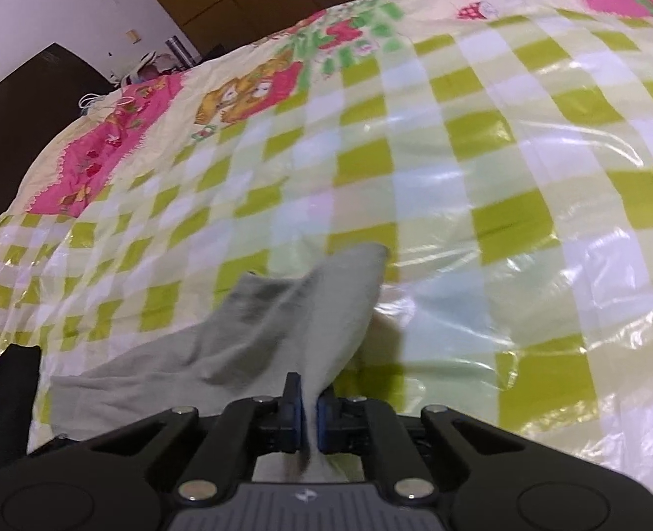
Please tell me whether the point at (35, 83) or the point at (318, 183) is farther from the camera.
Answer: The point at (35, 83)
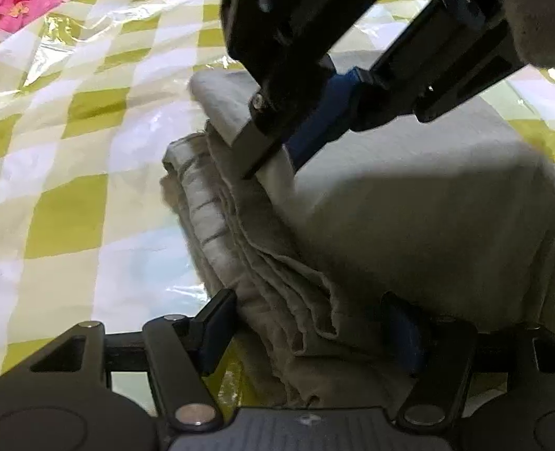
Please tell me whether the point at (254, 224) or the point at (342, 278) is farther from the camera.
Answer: The point at (254, 224)
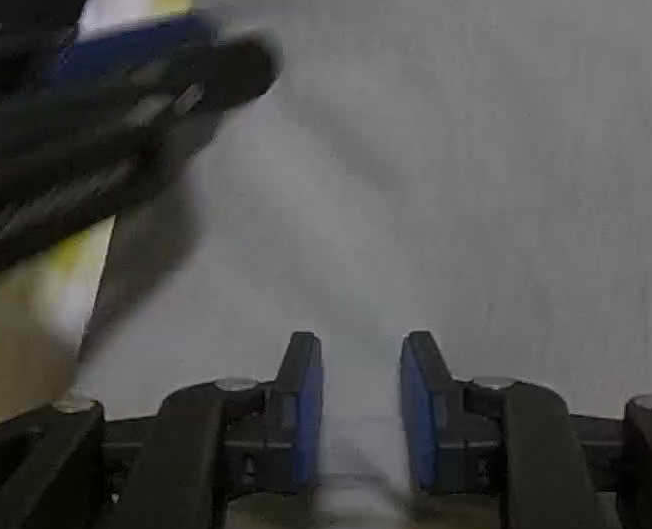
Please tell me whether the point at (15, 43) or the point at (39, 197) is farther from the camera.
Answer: The point at (15, 43)
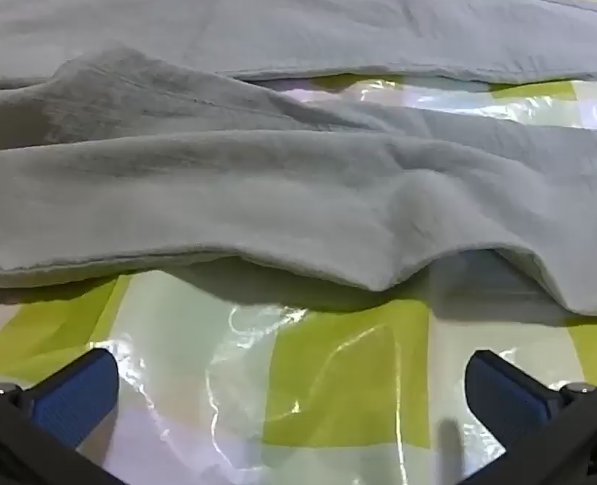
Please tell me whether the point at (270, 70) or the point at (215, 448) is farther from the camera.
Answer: The point at (270, 70)
